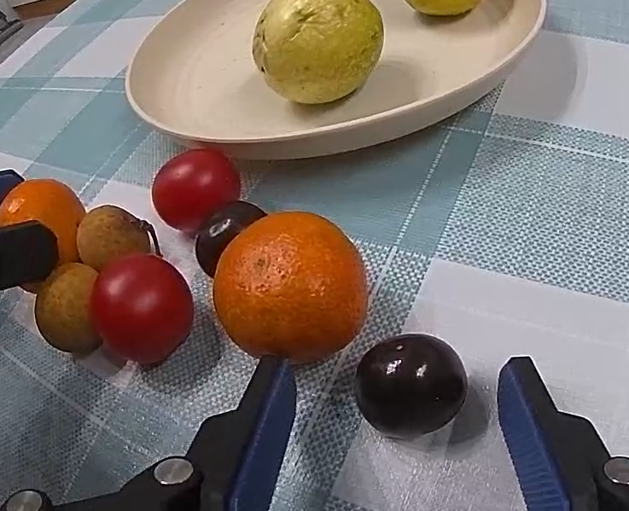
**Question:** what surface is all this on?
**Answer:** a blue and white checked tablecloth

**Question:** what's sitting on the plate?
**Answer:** Yellow-green round fruits are on the plate.

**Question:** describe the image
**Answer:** A wrist or gripper camera view of a dark round fruit between two gripper fingers, with orange, red and brown fruits nearby and a cream plate of yellow-green fruit behind.

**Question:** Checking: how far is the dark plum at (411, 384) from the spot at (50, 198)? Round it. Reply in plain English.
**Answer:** The Euclidean distance from the dark plum at (411, 384) to the spot at (50, 198) measures 14 centimeters.

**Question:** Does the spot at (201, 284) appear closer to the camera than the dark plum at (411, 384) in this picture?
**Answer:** nope

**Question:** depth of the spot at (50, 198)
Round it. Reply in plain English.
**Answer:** The estimated depth of the spot at (50, 198) from the camera is 17 centimeters.

